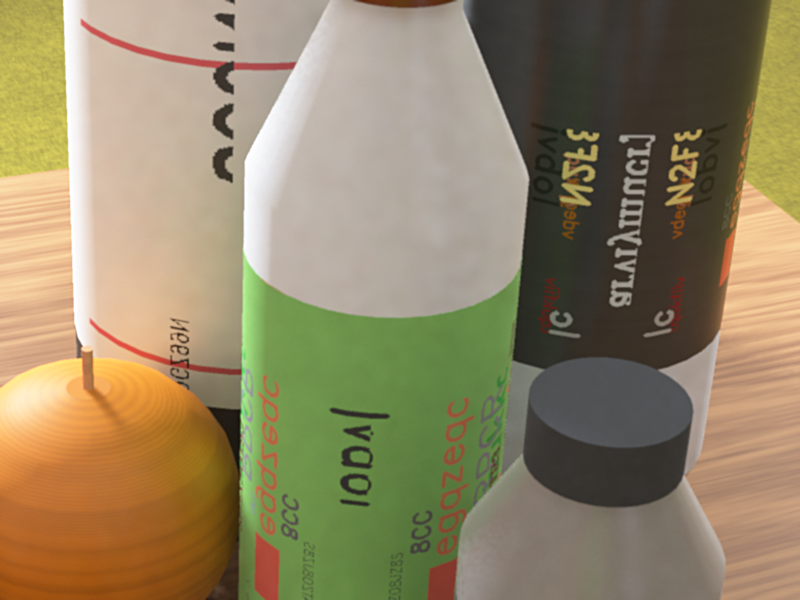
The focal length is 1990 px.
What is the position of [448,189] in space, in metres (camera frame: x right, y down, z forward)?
(0.009, -0.021, 0.383)

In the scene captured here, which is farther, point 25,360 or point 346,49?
point 25,360

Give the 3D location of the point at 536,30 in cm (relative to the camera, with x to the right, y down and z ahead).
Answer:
(3.2, -6.3, 46.2)

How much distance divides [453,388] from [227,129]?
0.08 meters

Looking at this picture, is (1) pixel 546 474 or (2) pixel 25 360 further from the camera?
(2) pixel 25 360

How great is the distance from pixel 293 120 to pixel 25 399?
0.10 m

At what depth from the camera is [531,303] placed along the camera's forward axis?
496mm

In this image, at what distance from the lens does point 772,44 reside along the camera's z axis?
98.36 inches

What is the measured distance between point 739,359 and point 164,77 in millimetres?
224

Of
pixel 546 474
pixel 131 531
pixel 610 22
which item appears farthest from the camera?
pixel 610 22

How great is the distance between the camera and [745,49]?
0.47 m

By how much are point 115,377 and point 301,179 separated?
0.09 m

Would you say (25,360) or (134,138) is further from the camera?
(25,360)

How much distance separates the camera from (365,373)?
0.40m

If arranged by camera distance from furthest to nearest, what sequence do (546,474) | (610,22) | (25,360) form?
(25,360) → (610,22) → (546,474)

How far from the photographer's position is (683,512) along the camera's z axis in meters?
0.36

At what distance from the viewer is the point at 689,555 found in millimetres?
364

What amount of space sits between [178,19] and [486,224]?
9.1 centimetres

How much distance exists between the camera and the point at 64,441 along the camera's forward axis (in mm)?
430

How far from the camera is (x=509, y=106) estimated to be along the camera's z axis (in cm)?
47.6

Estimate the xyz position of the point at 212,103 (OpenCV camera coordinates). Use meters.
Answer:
(-0.041, -0.043, 0.440)

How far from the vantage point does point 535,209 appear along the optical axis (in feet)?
1.58
